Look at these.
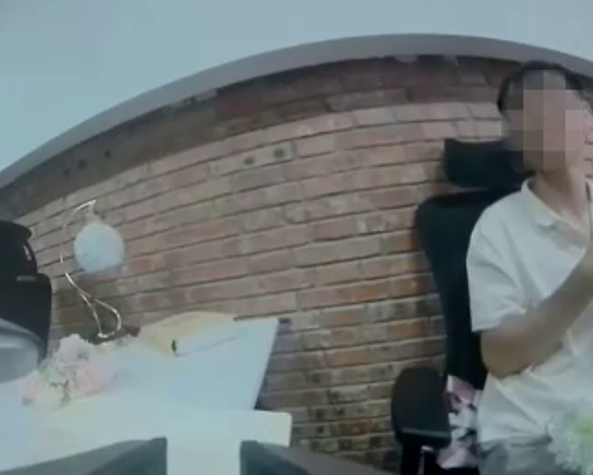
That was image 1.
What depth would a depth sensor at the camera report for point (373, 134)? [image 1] approximately 82.0 centimetres
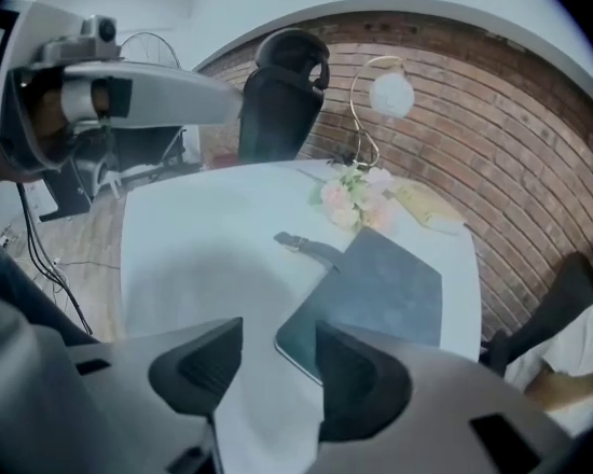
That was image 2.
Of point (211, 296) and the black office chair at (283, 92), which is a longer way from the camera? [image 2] the black office chair at (283, 92)
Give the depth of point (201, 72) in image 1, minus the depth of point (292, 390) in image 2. 58.9 centimetres
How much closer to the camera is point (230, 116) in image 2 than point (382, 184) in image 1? 72.2 centimetres
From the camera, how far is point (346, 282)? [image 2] approximately 17.9 centimetres
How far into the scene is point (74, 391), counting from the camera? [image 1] approximately 25.6 centimetres
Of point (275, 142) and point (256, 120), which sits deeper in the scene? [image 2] point (275, 142)
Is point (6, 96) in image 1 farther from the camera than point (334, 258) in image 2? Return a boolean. true
